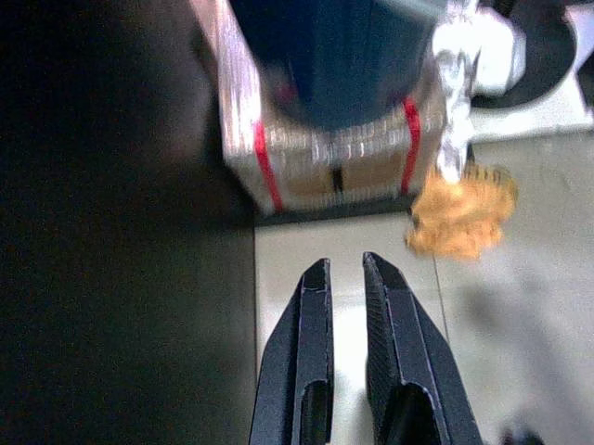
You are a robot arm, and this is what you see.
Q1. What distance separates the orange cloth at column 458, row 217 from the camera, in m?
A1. 0.703 m

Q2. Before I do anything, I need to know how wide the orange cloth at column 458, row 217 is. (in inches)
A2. 7.4 in

